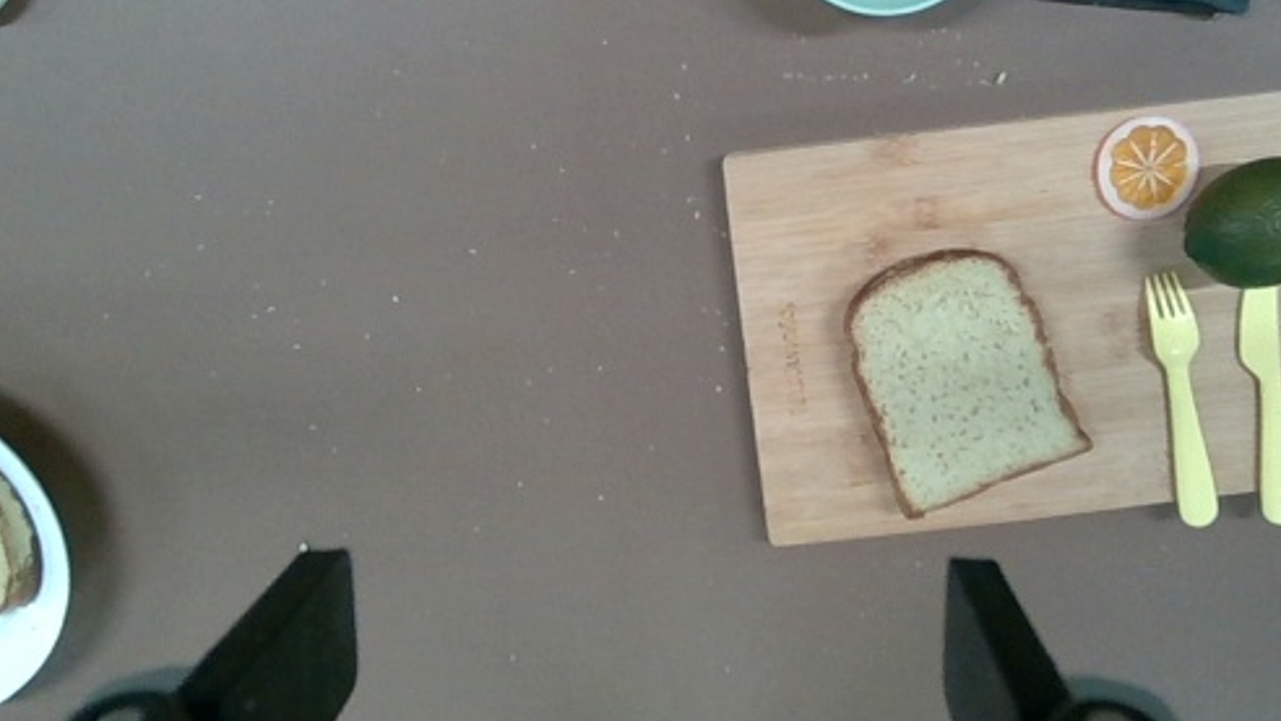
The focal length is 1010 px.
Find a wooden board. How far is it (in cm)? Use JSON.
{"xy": [798, 370], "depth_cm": 58.5}
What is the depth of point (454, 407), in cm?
60.3
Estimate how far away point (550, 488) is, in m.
0.613
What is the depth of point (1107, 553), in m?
0.618
